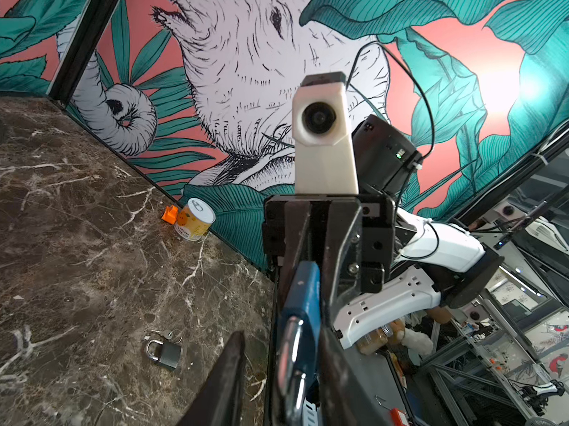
Prompt: my fingertips and the steel shackle at [290, 354]: how far apart in m?
Response: 0.010 meters

